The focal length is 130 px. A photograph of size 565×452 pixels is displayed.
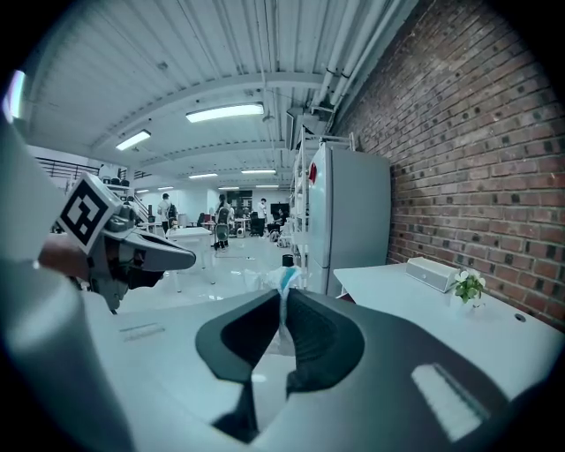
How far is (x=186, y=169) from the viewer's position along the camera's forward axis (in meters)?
3.63

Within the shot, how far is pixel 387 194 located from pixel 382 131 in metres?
0.60

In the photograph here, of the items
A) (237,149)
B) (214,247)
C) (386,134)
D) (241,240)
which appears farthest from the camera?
(241,240)

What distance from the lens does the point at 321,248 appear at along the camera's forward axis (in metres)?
0.87

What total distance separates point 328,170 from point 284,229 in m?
3.14

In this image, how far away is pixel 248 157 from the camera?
3.59 metres

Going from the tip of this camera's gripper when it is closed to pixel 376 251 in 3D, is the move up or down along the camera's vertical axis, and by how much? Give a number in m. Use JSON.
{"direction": "down", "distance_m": 0.142}

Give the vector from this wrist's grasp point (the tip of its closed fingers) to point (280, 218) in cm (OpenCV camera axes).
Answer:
(-10.3, -23.9, 384.9)

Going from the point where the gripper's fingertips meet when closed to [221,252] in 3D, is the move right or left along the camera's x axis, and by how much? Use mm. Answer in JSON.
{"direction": "left", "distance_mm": 1640}

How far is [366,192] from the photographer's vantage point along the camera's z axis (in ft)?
2.67

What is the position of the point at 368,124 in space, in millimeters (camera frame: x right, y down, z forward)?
(856, -1012, 1024)

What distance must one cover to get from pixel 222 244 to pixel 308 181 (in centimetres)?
320.5

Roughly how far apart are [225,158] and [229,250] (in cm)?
265.6

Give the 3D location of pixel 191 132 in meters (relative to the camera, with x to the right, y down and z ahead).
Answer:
(-2.066, -2.047, 2.254)

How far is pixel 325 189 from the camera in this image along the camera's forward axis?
80.4 cm

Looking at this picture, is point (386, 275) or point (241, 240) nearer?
point (386, 275)

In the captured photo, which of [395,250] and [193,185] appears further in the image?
[193,185]

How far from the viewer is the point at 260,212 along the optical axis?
400.8 centimetres

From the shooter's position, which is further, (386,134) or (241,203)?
(241,203)

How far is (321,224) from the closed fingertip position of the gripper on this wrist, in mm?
817

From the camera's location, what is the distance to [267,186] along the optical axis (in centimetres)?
393.3

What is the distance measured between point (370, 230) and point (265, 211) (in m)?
3.37

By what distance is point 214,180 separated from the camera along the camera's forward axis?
3.78 metres

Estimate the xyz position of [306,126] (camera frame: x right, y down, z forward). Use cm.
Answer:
(37.7, -162.4, 189.6)

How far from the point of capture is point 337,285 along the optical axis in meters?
0.87

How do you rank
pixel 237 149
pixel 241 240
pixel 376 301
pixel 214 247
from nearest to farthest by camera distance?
pixel 376 301, pixel 237 149, pixel 214 247, pixel 241 240

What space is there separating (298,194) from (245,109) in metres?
1.46
